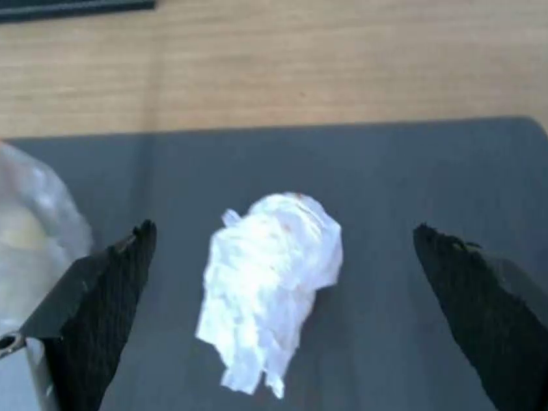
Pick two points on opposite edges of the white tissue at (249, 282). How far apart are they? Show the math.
Actual size ~ 5.7 cm
Endpoints: (208, 263), (309, 311)
Size in the image = sqrt((309 - 208)**2 + (311 - 263)**2) = 112 px
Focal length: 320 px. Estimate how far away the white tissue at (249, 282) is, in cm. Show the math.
Depth = focal length * actual size / size in the image = 320 * 5.7 / 112 = 16.3 cm
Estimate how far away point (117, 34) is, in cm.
27.4
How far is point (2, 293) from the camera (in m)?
0.124
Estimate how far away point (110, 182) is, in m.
0.220
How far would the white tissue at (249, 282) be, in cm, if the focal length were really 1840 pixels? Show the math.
Depth = focal length * actual size / size in the image = 1840 * 5.7 / 112 = 93.6 cm
